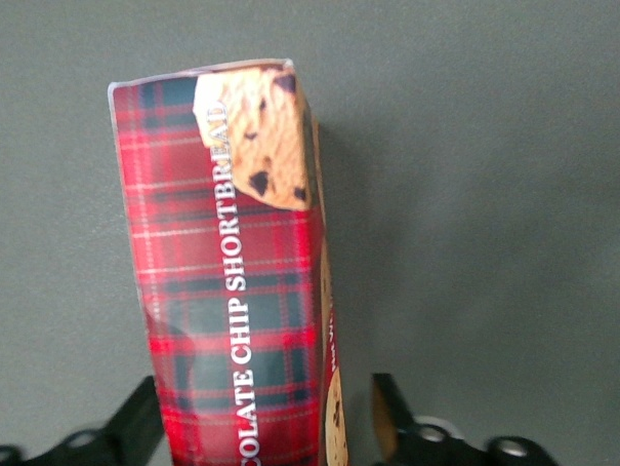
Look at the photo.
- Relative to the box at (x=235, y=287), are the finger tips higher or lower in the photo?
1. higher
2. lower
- 2.
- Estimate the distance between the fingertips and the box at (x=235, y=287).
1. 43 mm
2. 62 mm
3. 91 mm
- 3.
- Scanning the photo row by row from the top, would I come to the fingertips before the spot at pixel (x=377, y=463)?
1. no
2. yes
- 2.
